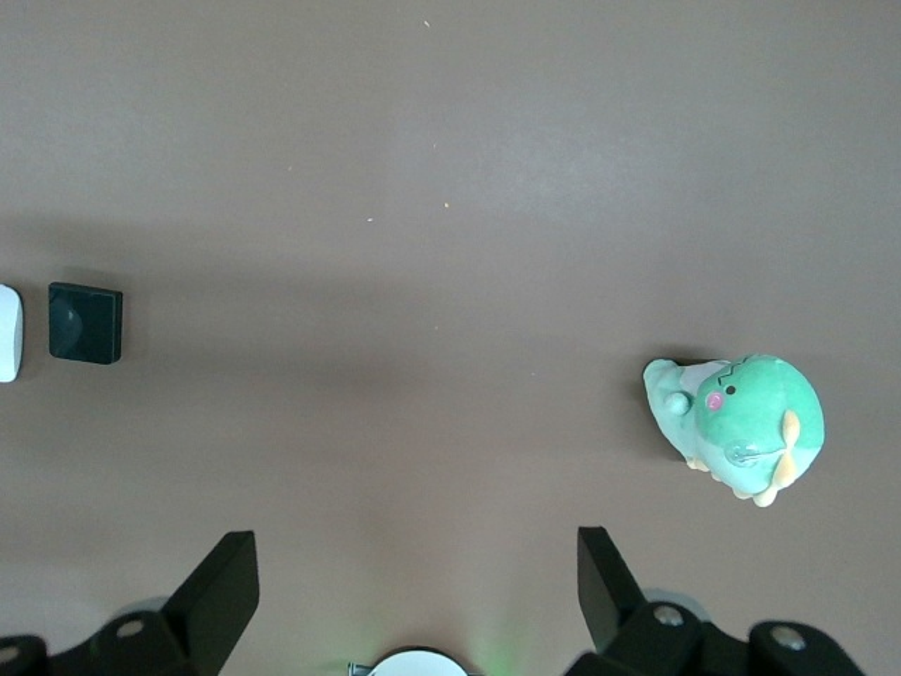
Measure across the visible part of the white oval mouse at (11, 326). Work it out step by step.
Physical size ≈ 10.4 cm
Endpoints: (11, 289), (11, 380)
Size in pixels = 380 − 289 = 91 px
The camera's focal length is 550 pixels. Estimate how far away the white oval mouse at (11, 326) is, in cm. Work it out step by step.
Depth = focal length × physical size ÷ size in pixels = 550 × 10.4 ÷ 91 = 62.9 cm
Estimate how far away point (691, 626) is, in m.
0.10
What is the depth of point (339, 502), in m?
0.66
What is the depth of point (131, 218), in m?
0.58
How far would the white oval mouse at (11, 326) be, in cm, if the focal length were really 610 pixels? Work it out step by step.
Depth = focal length × physical size ÷ size in pixels = 610 × 10.4 ÷ 91 = 69.7 cm
